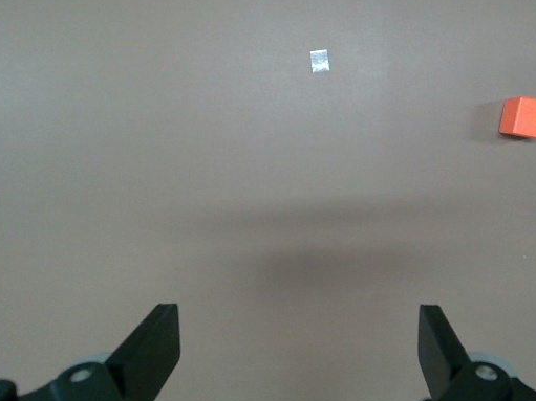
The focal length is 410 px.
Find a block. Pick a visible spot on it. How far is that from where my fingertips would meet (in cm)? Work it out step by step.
Where the fingertips would meet: pixel (300, 312), depth ≈ 16.4 cm
Block: pixel (527, 115), depth ≈ 53.3 cm
Ahead = object depth - fingertip depth = 53.3 - 16.4 = 36.9 cm
Right of the fingertips ≈ 27.5 cm
Down from the fingertips ≈ -12.0 cm
Total distance = √(ahead² + right² + down²) = √(36.9² + 27.5² + (-12.0)²) = 47.6 cm
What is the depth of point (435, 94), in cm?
57.4
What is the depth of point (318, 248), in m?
0.599
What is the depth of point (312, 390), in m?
0.620
